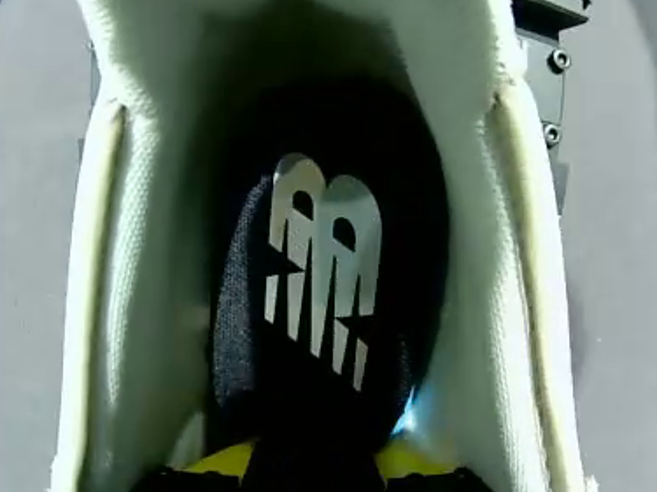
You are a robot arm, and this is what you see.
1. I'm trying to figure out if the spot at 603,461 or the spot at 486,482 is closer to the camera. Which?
The spot at 486,482 is nearer.
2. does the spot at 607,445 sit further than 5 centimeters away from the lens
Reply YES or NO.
YES
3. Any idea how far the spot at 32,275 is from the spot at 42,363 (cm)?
4.2 centimeters or so.
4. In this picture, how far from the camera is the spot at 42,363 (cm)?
I'd say 12.9 centimeters.
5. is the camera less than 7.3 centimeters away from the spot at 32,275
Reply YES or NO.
NO
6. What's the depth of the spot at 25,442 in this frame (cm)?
About 12.5 centimeters from the camera.
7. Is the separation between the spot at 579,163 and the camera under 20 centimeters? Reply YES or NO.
YES
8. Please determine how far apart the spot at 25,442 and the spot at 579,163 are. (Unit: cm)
Best guess: 30.5 centimeters.
